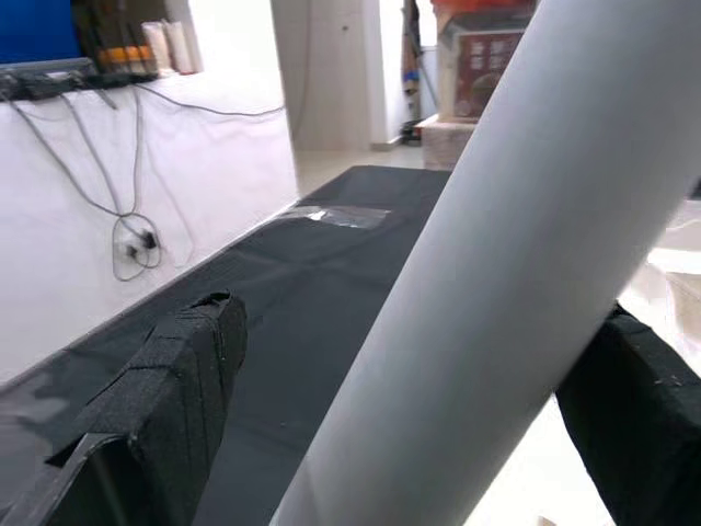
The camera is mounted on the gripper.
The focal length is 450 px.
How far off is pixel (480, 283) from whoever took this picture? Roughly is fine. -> 7 cm
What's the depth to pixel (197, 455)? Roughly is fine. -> 8 cm
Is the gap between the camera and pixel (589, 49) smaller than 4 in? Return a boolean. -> True
